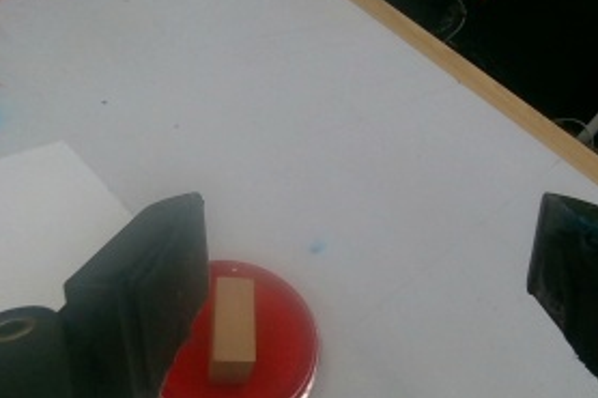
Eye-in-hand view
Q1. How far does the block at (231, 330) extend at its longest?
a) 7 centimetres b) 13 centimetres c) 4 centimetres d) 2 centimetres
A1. c

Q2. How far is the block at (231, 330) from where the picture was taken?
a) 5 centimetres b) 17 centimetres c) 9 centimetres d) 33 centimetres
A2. b

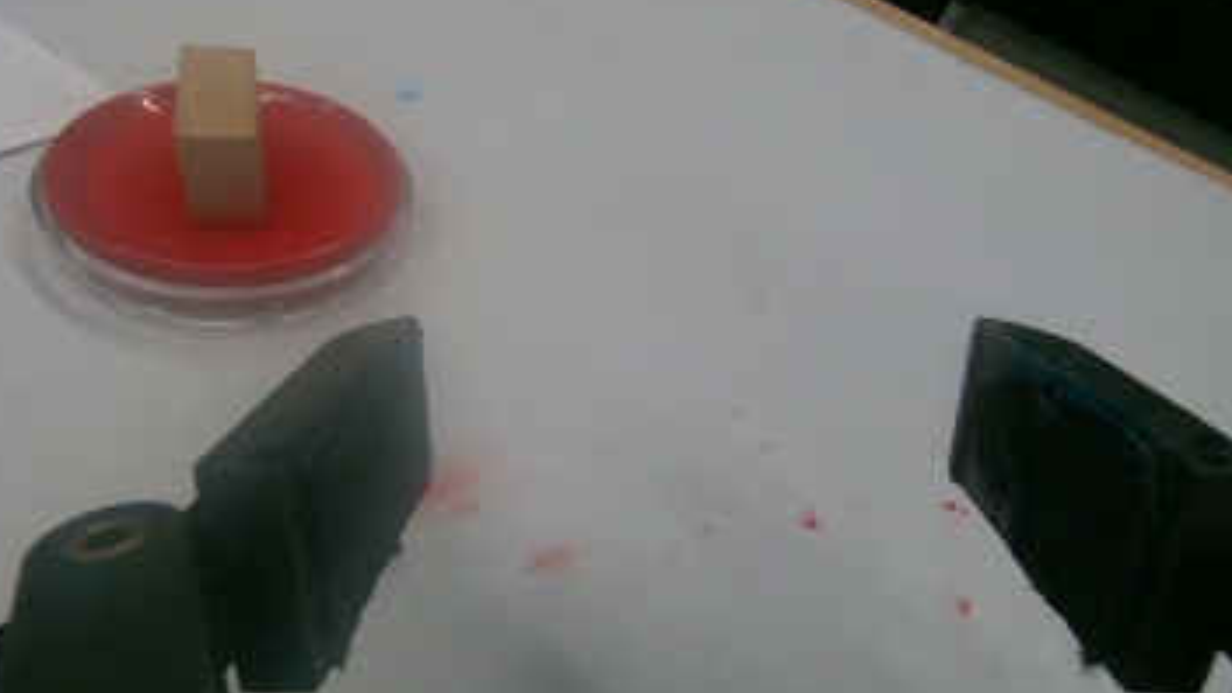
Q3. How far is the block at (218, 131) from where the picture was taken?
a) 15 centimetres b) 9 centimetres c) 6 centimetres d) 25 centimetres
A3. a

